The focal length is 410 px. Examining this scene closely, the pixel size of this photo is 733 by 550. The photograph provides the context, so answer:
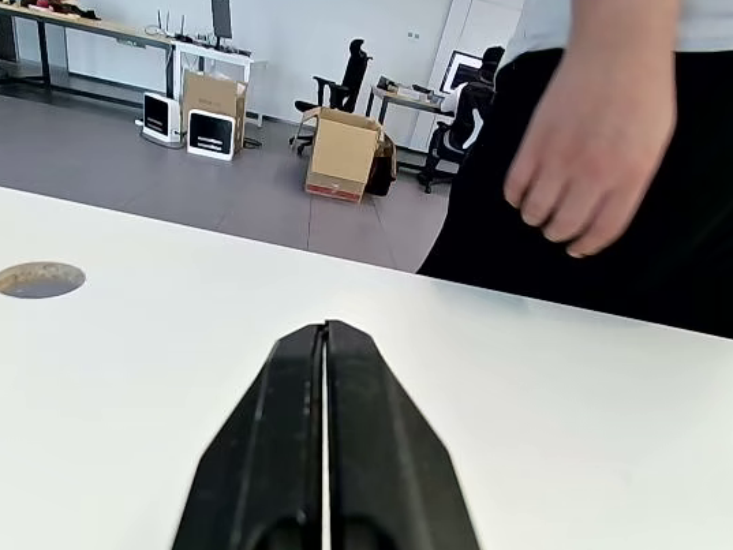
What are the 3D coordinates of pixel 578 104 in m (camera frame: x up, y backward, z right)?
(0.108, -0.275, 0.134)

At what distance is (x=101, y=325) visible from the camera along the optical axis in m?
0.24

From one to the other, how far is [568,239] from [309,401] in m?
0.29

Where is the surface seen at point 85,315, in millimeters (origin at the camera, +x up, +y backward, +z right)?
(-25, -246, -174)

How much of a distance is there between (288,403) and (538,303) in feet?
1.27

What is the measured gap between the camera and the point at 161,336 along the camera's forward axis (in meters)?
0.25

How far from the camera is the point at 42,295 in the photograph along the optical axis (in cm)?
24.9

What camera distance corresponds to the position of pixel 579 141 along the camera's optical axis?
0.909 feet

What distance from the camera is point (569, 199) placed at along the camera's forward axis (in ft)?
0.95

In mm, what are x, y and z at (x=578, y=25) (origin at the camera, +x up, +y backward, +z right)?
(159, -276, 134)

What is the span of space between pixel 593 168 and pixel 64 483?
1.081 ft

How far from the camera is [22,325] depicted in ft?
0.74

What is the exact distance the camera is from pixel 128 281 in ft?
0.92

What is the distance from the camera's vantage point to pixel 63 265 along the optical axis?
277 millimetres

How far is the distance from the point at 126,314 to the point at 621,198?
0.33m

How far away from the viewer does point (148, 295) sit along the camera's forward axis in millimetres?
273
